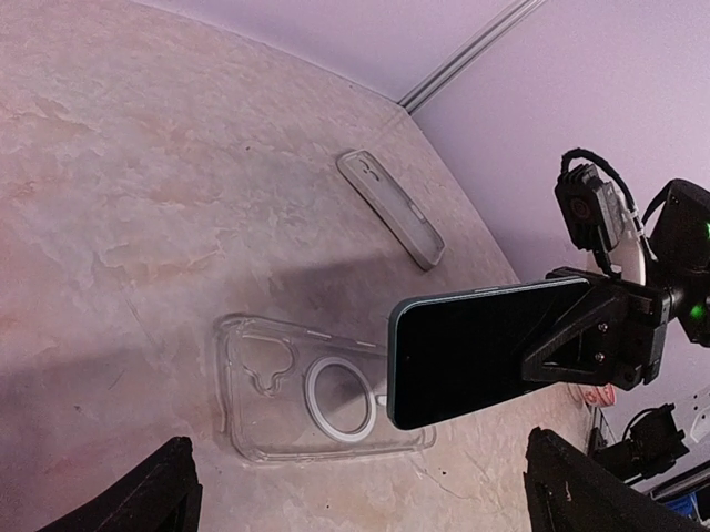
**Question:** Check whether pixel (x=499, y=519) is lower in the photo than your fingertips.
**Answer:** yes

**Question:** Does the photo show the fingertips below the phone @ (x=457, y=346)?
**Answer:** yes

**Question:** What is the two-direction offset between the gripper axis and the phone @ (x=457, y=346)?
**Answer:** right: 0.050 metres, down: 0.033 metres

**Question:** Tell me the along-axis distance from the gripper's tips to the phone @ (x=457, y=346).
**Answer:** 0.091 metres

